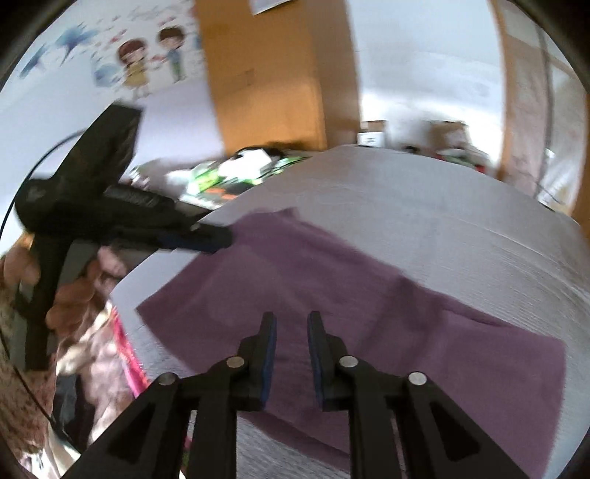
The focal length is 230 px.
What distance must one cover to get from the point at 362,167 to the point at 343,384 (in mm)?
472

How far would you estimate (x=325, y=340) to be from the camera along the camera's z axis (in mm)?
92

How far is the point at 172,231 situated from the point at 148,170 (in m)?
1.340

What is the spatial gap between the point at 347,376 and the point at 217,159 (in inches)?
65.52

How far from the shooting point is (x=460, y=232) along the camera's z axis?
0.823 feet

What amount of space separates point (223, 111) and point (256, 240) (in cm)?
135.7

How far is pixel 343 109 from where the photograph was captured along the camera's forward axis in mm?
1034

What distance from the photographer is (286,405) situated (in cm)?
12.5

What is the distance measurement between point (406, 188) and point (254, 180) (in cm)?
51.1

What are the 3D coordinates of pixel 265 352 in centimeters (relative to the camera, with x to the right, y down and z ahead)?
(-1.1, 3.8, 8.4)

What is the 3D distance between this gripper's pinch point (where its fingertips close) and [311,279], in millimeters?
85

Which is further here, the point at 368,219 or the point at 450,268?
the point at 368,219

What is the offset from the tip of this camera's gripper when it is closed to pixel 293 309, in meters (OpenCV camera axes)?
(-0.001, 0.007, 0.057)

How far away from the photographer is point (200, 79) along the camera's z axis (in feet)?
3.468

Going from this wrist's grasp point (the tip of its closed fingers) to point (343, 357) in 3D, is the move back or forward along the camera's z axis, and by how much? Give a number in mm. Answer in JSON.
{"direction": "back", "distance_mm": 51}

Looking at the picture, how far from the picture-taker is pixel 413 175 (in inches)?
15.77

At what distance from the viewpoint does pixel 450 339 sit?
138mm

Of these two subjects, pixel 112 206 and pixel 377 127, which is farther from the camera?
pixel 377 127

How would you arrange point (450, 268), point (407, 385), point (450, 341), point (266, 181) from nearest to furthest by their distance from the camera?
point (407, 385) < point (450, 341) < point (450, 268) < point (266, 181)

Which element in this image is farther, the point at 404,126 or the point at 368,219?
the point at 404,126

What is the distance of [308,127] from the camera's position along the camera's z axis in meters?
0.960

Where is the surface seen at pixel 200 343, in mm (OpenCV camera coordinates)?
(-77, 71, 167)

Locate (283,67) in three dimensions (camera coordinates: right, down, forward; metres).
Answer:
(-0.047, -0.900, 0.792)

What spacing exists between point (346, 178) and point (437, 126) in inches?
41.38

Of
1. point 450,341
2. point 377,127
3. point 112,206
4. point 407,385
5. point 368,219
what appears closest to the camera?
point 407,385

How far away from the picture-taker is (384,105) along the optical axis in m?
1.102

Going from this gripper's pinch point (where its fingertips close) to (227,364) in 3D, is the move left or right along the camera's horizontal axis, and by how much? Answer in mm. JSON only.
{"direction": "left", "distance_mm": 26}
